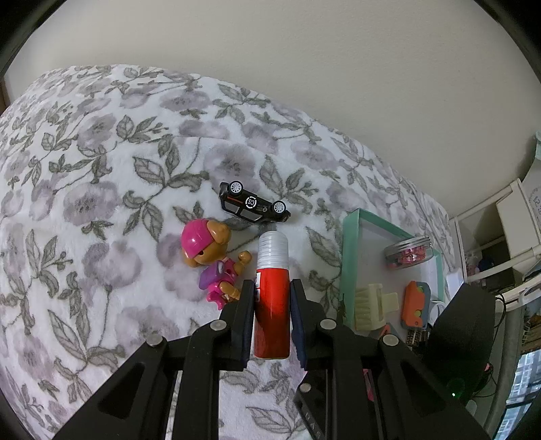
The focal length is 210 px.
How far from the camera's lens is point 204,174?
215 mm

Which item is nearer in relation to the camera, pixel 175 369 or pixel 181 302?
pixel 175 369

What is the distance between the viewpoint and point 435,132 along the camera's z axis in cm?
28.9

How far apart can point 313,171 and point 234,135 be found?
0.117 metres

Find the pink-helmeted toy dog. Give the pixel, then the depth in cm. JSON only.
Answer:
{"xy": [216, 260], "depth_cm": 16.2}

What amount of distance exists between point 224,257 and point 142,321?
0.095 meters

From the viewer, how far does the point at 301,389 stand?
0.104m

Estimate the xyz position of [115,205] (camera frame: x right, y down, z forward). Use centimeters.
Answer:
(-15.6, -2.8, 16.8)

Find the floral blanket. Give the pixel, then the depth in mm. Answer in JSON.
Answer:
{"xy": [101, 169], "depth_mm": 171}

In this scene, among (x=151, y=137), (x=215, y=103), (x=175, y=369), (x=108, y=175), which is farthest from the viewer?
(x=215, y=103)

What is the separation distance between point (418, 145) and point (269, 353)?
46.6 centimetres

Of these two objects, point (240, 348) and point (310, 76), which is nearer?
point (240, 348)

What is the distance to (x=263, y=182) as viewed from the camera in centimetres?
23.6

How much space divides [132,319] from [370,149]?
470 mm

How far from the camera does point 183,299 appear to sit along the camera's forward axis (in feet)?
0.541

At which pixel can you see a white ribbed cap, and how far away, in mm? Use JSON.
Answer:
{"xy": [273, 250], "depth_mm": 121}

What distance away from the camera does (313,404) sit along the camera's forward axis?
0.300ft

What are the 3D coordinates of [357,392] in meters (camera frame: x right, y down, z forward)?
(0.027, 0.048, 0.045)

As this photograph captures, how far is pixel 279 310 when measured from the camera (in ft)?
0.349

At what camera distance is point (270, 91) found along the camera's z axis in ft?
1.024
